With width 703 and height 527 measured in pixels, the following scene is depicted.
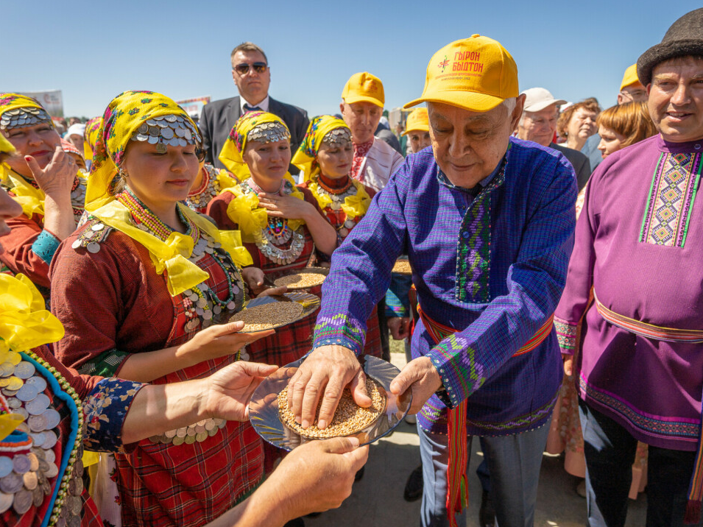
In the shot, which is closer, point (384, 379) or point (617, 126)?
point (384, 379)

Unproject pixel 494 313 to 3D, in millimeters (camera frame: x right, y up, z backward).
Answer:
(512, -178, -1512)

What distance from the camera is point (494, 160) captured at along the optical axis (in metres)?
1.65

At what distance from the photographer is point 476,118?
157 cm

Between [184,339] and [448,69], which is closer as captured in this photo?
[448,69]

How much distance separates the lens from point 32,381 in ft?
3.85

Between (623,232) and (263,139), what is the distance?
2.31 meters

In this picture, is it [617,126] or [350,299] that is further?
[617,126]

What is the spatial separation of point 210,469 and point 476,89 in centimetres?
189

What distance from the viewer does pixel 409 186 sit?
6.19 feet

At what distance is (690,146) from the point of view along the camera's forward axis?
73.9 inches

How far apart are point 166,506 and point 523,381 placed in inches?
62.7

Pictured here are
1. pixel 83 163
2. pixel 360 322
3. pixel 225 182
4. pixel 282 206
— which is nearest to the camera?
pixel 360 322

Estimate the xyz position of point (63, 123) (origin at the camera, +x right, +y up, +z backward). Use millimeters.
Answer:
(-10022, 4895, -15622)

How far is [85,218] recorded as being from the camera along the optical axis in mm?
1905

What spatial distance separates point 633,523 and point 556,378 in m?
1.75

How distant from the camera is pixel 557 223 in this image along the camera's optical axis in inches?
65.2

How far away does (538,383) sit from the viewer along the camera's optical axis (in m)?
1.78

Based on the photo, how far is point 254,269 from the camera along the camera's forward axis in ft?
9.25

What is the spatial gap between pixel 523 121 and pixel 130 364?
436cm

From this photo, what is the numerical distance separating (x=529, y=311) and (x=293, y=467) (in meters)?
0.96

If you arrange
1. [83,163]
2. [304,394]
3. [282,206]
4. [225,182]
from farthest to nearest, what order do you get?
[83,163], [225,182], [282,206], [304,394]

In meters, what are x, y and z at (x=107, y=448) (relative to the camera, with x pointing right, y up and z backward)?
(-0.81, -0.62, -1.47)
